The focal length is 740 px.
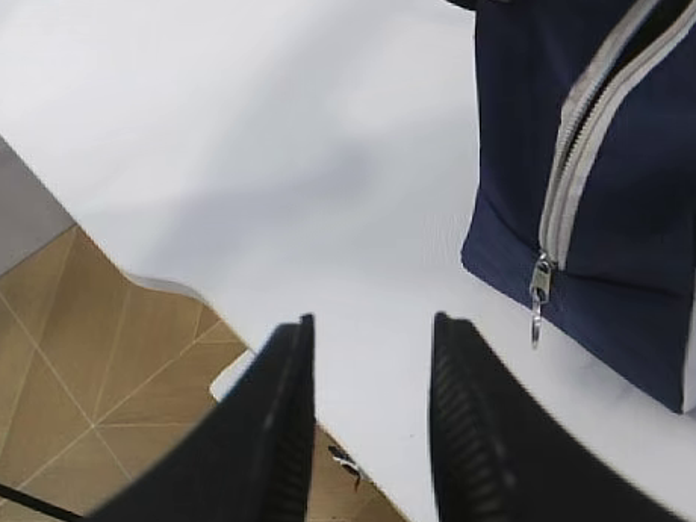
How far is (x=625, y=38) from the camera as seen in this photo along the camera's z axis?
0.783ft

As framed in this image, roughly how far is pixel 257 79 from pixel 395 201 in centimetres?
15.5

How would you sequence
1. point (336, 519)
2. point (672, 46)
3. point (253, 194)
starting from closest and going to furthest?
point (672, 46) → point (253, 194) → point (336, 519)

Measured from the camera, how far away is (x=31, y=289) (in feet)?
4.693

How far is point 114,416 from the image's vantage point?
1260mm

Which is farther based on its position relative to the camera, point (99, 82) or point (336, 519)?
point (336, 519)

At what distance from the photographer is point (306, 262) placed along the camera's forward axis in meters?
0.451

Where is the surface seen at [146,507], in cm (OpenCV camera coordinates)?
(-1.9, 2.3, 7.2)

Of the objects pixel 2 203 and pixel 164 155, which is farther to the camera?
pixel 2 203

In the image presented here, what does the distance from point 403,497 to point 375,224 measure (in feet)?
0.530

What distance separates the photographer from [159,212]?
491 millimetres

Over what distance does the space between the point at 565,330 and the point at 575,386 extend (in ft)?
0.099

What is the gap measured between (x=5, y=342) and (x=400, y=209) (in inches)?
44.79

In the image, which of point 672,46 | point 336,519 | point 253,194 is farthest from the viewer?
point 336,519

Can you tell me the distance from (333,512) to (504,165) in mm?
931

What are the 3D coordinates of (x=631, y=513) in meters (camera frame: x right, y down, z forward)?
(0.026, 0.023, 0.069)

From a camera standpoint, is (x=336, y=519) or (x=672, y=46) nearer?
(x=672, y=46)

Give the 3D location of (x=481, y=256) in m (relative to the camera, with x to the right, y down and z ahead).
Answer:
(0.070, -0.002, 0.386)

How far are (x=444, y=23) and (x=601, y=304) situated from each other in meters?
0.290

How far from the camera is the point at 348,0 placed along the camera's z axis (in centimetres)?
56.5

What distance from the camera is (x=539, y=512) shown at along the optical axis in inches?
2.73

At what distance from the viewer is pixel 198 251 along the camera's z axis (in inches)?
18.45

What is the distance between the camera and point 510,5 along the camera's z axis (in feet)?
0.847
